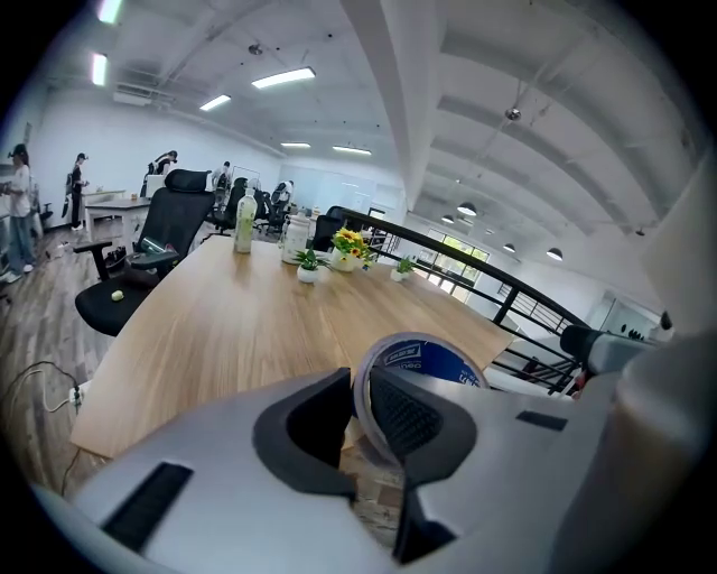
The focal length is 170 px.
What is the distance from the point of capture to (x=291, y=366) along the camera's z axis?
0.223 m

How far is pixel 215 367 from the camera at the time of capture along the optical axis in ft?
0.552

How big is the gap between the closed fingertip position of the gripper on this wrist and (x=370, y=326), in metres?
0.277

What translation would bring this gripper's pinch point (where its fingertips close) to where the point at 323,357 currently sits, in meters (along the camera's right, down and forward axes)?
(-0.069, 0.059, 0.150)

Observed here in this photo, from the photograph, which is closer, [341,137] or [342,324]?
[342,324]

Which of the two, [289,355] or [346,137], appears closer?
[289,355]

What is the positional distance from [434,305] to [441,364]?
593 millimetres

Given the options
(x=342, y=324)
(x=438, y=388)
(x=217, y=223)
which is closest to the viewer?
(x=438, y=388)

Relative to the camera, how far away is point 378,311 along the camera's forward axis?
0.468 m

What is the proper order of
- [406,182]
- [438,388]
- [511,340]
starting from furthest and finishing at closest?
1. [406,182]
2. [511,340]
3. [438,388]

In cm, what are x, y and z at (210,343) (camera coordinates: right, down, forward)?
(-22.1, 8.2, 19.3)

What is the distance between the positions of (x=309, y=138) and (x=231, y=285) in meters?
5.710

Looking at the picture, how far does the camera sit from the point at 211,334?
8.13 inches

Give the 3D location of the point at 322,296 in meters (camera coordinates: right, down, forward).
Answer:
(-0.102, 0.023, 0.439)

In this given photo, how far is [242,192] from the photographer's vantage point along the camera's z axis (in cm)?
200.9

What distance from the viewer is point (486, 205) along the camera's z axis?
14.081ft

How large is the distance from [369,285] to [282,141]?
234.13 inches

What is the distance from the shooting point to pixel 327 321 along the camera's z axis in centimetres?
35.1

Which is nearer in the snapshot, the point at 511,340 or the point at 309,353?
the point at 309,353

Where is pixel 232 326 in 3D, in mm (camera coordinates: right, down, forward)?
(-214, 65, 239)

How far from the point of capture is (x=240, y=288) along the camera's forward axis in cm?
33.9

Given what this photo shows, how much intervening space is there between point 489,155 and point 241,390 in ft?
16.229

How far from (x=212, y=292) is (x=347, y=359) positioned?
31.1 centimetres

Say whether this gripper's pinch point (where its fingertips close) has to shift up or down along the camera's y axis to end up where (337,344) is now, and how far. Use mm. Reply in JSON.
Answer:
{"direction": "down", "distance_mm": 50}

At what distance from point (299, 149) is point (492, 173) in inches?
217.61

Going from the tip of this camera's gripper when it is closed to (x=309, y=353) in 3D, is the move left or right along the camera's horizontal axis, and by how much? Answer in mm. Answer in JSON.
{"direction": "left", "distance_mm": 90}

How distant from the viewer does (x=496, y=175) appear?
3119mm
